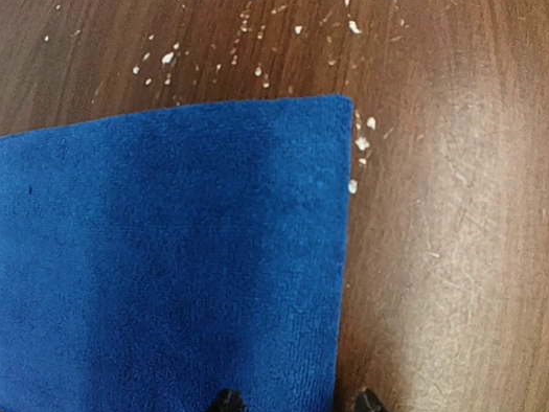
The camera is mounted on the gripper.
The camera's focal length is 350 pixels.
Let me know whether point (x=153, y=218) is farther from the camera than 6.1 centimeters. (Y/N)

Y

So how far away from us is point (x=506, y=128) in this picture, in cm?

The image puts point (x=506, y=128) at a depth of 10.5 centimeters.

quick check: point (x=179, y=23) or point (x=472, y=345) closer to cam?

Measured from the camera, the closer of point (x=179, y=23) and point (x=472, y=345) is point (x=472, y=345).

From point (x=146, y=205), how far is point (x=24, y=347), in cm?

Taking depth into account, point (x=146, y=205) and point (x=24, y=347) are 9.6 centimeters apart.

How much distance lies between point (x=153, y=218) and point (x=506, y=128), point to point, in cm?

The segment joining point (x=153, y=218) and point (x=506, y=128) has a length of 13.0 centimeters.

Is point (x=146, y=205) out past 20 centimeters from the camera? (Y/N)

N

From the camera, how far is point (x=24, y=347), in cm?

Point (x=24, y=347) is at a depth of 12.6 centimeters.

How much distance separates the camera from point (x=507, y=129), in cm?

From the lens, point (x=507, y=129) is about 10.5 centimeters away.

